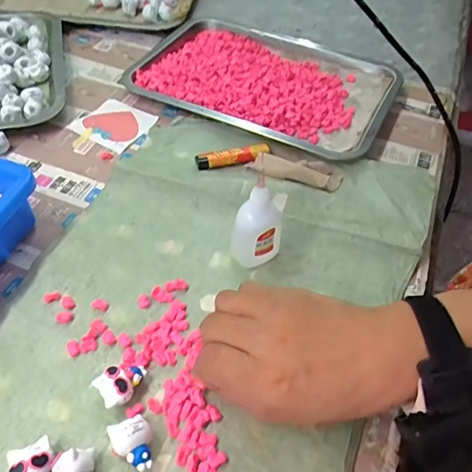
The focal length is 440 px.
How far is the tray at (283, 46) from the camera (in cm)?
53.3
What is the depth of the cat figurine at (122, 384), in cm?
31.1
